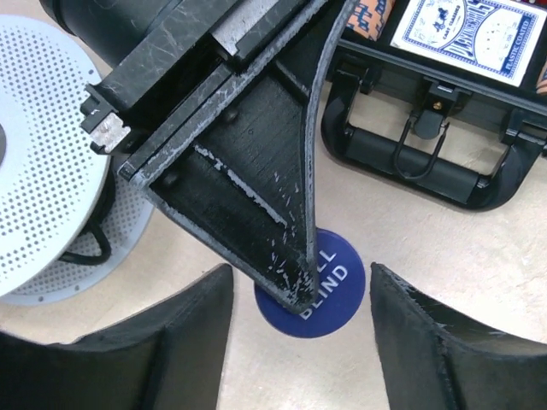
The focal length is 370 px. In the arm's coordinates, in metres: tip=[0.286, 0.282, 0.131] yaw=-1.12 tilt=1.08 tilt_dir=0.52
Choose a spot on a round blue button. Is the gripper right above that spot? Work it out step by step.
Round blue button: pixel (326, 316)
Going straight down, the gripper lands at: (302, 275)
Gap right in the image ≈ 0.008 m
Gap up in the image ≈ -0.016 m
Image right, in the arm's axes = (cos(yaw), sin(yaw)) = (cos(-1.12), sin(-1.12)) = (0.436, -0.900)
Image up, in the arm's axes = (-sin(yaw), cos(yaw)) = (0.900, 0.436)
Move = gap right · image right + gap up · image up = 0.008 · (0.436, -0.900) + (-0.016) · (0.900, 0.436) = (-0.011, -0.014) m
New position = tip + move = (0.286, 0.282) + (-0.011, -0.014) = (0.275, 0.268) m
Length of the move = √((-0.011)² + (-0.014)²) = 0.018 m
Lined up (within 0.02 m)? 0.018 < 0.02, so yes
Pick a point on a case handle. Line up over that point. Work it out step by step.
Case handle: pixel (474, 191)
Going straight down, the gripper lands at: (302, 275)
Gap right in the image ≈ 0.100 m
Gap up in the image ≈ 0.059 m
Image right, in the arm's axes = (cos(yaw), sin(yaw)) = (cos(-1.12), sin(-1.12)) = (0.436, -0.900)
Image up, in the arm's axes = (-sin(yaw), cos(yaw)) = (0.900, 0.436)
Move = gap right · image right + gap up · image up = 0.100 · (0.436, -0.900) + 0.059 · (0.900, 0.436) = (0.097, -0.064) m
New position = tip + move = (0.286, 0.282) + (0.097, -0.064) = (0.383, 0.218) m
Length of the move = √(0.097² + (-0.064)²) = 0.116 m
Lined up to begin with (within 0.02 m)? 0.116 ≥ 0.02, so no
